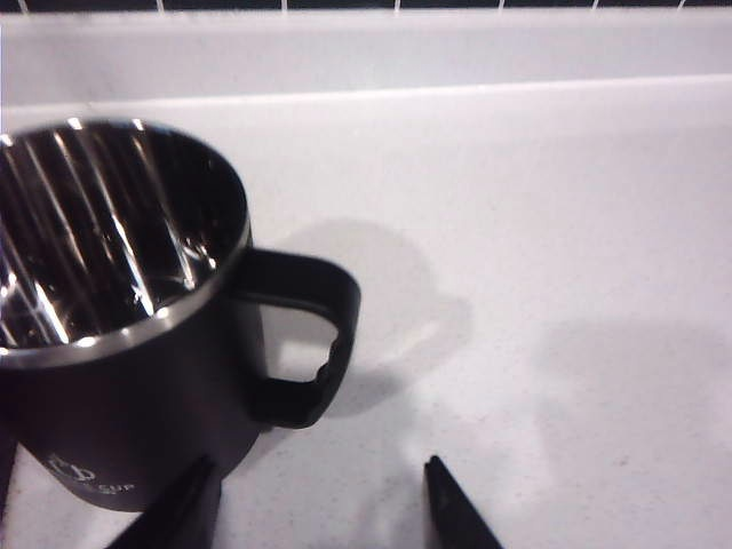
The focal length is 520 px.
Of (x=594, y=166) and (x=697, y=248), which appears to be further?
(x=594, y=166)

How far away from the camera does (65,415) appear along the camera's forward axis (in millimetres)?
121

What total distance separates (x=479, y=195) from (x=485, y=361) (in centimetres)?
12.2

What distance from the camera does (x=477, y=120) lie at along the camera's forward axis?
0.380 meters

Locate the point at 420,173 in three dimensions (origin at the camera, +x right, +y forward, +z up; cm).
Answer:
(3.1, 33.3, 6.4)

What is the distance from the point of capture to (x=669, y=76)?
0.439 meters

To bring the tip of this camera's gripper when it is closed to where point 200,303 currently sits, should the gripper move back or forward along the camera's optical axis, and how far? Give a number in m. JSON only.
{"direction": "forward", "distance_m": 0.028}

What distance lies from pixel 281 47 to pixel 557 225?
8.38 inches

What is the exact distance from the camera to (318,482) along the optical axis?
0.199 m

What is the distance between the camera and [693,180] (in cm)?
35.2

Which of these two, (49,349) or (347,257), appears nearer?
(49,349)

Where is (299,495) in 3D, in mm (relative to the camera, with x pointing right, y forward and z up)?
(-27, 195, -83)

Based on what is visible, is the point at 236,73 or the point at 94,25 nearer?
the point at 94,25

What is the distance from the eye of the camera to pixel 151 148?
0.529 ft

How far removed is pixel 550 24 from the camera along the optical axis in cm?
38.0

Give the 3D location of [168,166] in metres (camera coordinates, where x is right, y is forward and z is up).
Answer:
(-0.064, 0.163, 0.033)

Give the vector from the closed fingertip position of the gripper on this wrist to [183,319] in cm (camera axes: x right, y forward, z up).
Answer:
(-3.5, 2.5, 2.6)

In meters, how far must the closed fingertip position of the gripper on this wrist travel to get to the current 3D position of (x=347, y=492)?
0.111

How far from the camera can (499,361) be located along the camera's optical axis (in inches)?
9.50

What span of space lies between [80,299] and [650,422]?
0.233 metres

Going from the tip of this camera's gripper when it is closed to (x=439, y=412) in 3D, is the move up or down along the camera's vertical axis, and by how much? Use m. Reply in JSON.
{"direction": "down", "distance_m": 0.022}

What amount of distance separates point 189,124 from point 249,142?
44 mm

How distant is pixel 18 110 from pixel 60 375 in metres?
0.305

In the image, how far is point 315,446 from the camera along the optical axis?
0.682 feet

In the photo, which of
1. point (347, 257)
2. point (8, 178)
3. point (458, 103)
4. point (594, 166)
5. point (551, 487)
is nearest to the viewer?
point (8, 178)

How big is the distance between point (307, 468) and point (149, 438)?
0.242ft

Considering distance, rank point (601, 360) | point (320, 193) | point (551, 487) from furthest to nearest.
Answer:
point (320, 193) > point (601, 360) > point (551, 487)
